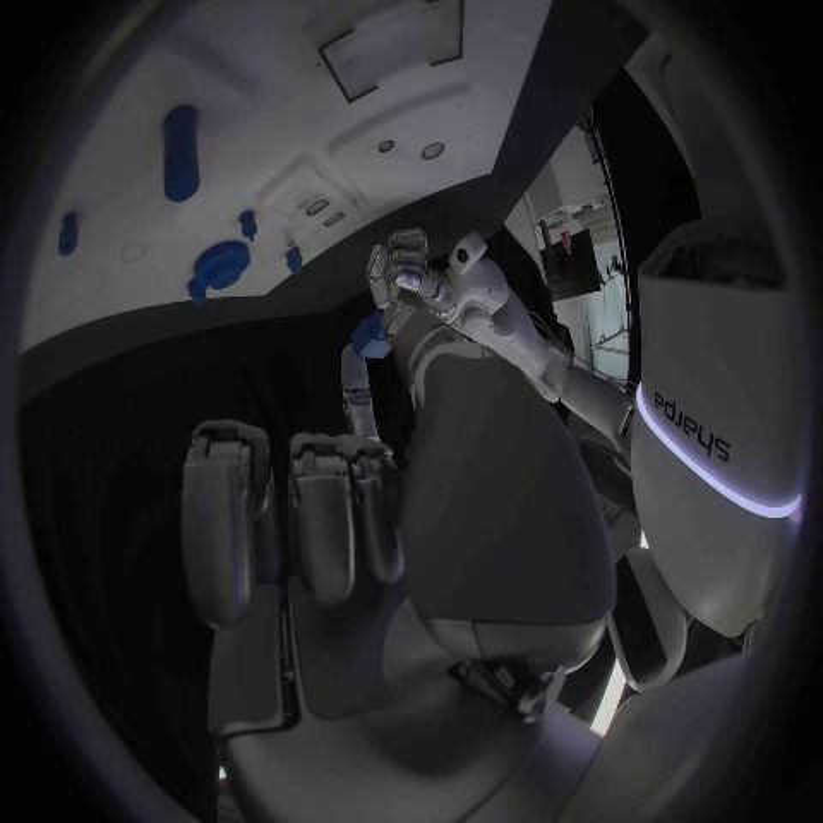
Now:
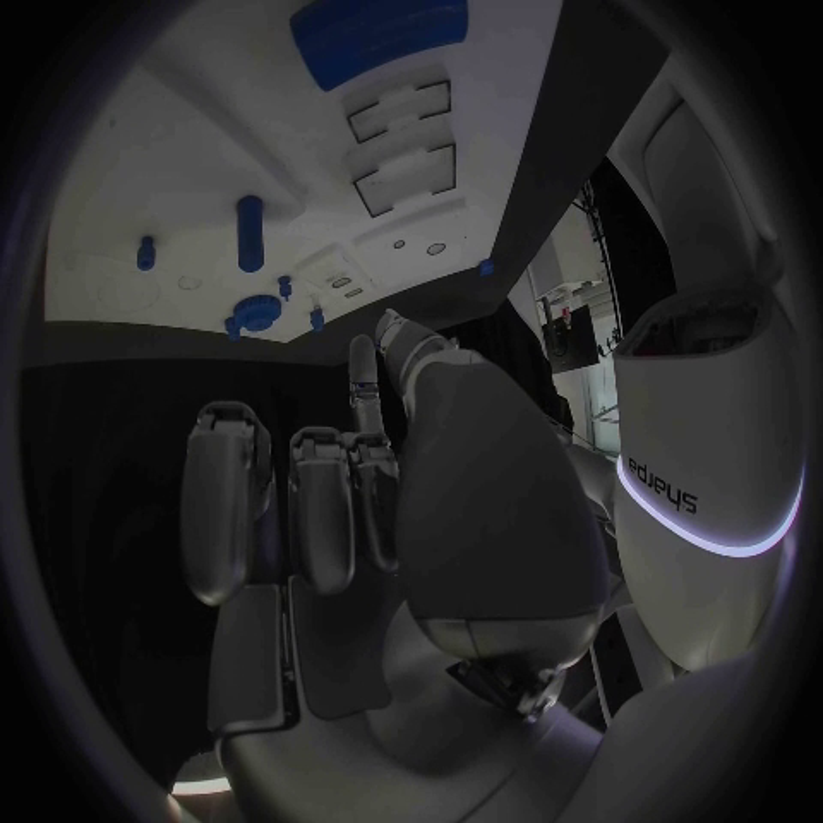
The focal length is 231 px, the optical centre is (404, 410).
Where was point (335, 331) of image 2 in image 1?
[318, 271]
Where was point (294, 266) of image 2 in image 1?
[255, 195]
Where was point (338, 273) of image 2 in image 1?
[312, 195]
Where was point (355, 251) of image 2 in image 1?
[331, 162]
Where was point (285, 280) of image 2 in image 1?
[247, 216]
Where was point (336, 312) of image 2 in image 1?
[317, 248]
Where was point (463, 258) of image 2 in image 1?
[466, 164]
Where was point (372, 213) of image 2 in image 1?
[350, 96]
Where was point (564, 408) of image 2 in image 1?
[565, 335]
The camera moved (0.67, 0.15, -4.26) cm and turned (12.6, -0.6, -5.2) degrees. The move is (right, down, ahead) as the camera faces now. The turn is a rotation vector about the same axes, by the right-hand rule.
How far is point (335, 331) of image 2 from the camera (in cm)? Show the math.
Match in image 1: (318, 271)
Lens distortion: too large to triangulate
Depth ≈ 46.2 cm
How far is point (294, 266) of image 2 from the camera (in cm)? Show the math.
Match in image 1: (255, 195)
Lens distortion: too large to triangulate
Depth ≈ 20.4 cm
